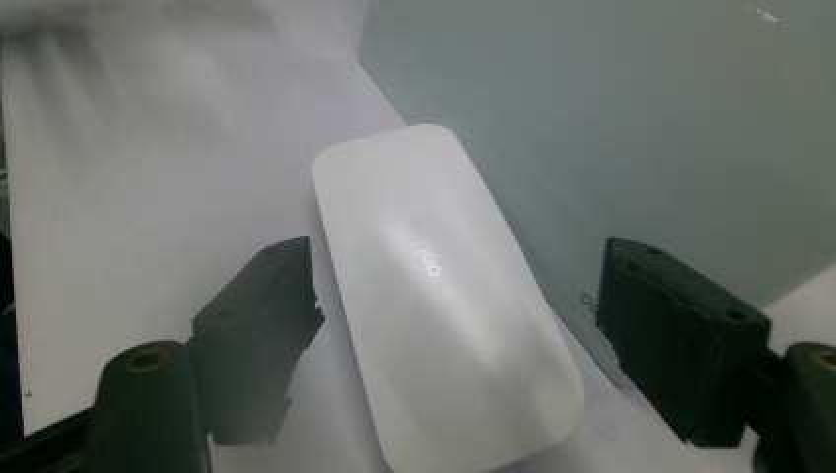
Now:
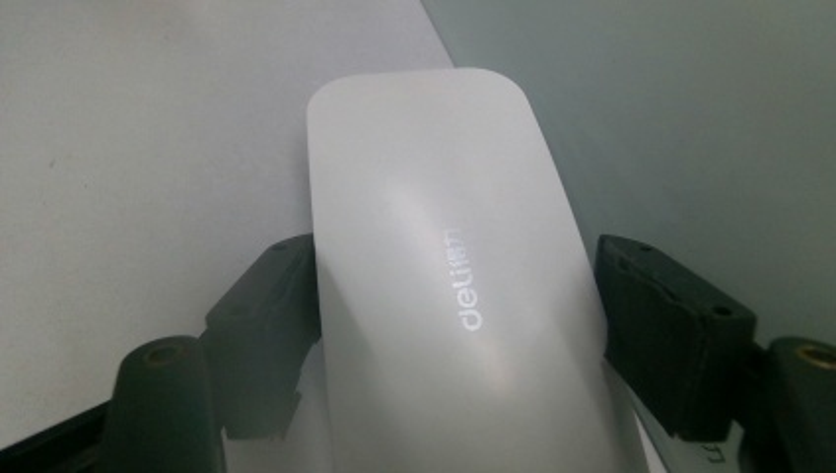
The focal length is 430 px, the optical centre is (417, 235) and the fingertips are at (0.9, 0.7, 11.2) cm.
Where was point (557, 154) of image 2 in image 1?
[491, 183]
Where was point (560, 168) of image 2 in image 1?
[495, 194]
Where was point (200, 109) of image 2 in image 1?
[235, 184]
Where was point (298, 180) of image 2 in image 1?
[312, 221]
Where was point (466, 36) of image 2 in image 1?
[413, 103]
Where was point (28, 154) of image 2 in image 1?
[123, 232]
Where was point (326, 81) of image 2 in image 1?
[322, 149]
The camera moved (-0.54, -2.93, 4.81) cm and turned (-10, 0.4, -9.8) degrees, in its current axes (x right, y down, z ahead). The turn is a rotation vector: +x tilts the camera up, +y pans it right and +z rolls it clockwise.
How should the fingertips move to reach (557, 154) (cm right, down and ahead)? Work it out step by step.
Match in image 1: (491, 183)
Lens distortion: small
Without the rotation = (491, 183) rotated by (10, -0.4, 9.8) degrees = (505, 119)
Parallax in x = 505 - 557 = -52 px
Pixels from centre = 505 - 417 = 88 px
Depth = (focal length * move right - pixels from centre * move ahead) / parallax = (430 * (-0.54) - 88 * 4.81) / (-52) = (-232.2 - 423.28) / (-52) = -655.48 / (-52) = 12.6 cm
Right of the camera = (x - centre x) * depth / focal length = (557 - 417) * 12.6 / 430 = 4.1 cm
Down from the camera = (y - centre y) * depth / focal length = (154 - 235) * 12.6 / 430 = -2.4 cm
Offset = (right, down, depth) - fingertips = (4.1, -2.4, 12.6) - (0.9, 0.7, 11.2) = (3.2, -3.1, 1.4) cm
Is that point where the fingertips would close? no
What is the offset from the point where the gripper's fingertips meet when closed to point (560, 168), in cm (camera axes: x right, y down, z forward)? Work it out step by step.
Match in image 1: (495, 194)
Lens distortion: small
Without the rotation = (495, 194) rotated by (10, -0.4, 9.8) degrees = (507, 131)
Parallax in x = 507 - 560 = -53 px
Pixels from centre = 507 - 417 = 90 px
Depth = (focal length * move right - pixels from centre * move ahead) / parallax = (430 * (-0.54) - 90 * 4.81) / (-53) = (-232.2 - 432.9) / (-53) = -665.1 / (-53) = 12.5 cm
Right of the camera = (x - centre x) * depth / focal length = (560 - 417) * 12.5 / 430 = 4.2 cm
Down from the camera = (y - centre y) * depth / focal length = (168 - 235) * 12.5 / 430 = -1.9 cm
Offset = (right, down, depth) - fingertips = (4.2, -1.9, 12.5) - (0.9, 0.7, 11.2) = (3.3, -2.6, 1.3) cm
Is that point where the fingertips would close? no
